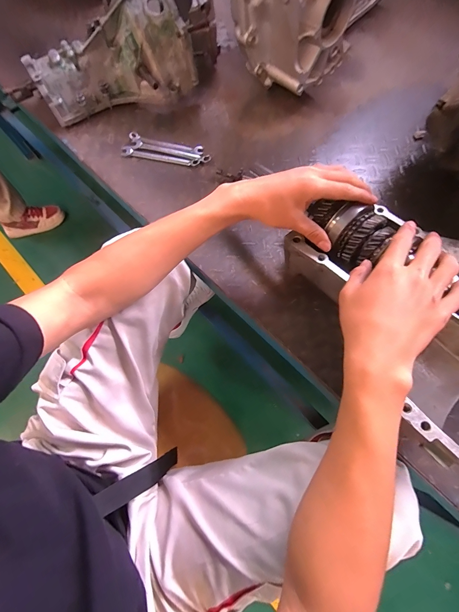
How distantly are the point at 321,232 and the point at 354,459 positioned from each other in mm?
249

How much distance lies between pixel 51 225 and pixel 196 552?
4.620 feet

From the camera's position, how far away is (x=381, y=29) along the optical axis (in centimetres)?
68.3

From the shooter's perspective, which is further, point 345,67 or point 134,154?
point 345,67

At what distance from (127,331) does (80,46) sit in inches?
22.02

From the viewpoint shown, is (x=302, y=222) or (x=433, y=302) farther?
(x=302, y=222)

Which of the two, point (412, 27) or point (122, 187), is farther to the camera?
point (412, 27)

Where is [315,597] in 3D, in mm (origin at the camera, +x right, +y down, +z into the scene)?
(72, 246, 236)

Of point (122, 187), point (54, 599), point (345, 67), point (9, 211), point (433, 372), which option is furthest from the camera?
point (9, 211)

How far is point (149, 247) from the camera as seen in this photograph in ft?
1.117

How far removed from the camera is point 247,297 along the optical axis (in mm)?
456

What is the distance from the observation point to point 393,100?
1.979 feet

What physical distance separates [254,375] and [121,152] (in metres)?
0.780

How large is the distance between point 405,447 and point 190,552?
31.5 centimetres

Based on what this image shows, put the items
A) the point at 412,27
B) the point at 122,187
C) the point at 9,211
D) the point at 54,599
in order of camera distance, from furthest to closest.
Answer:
the point at 9,211 → the point at 412,27 → the point at 122,187 → the point at 54,599

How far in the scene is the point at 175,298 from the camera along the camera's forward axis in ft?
1.514

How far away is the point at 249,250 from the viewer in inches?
19.09

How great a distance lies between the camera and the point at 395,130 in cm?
57.1

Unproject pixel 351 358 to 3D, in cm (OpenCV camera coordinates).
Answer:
(11.5, 5.0, 26.3)

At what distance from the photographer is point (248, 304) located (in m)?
0.451

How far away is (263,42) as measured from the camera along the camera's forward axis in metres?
0.504

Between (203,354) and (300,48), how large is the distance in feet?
2.804

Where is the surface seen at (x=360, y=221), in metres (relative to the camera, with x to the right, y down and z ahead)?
(0.158, -0.102, 0.338)
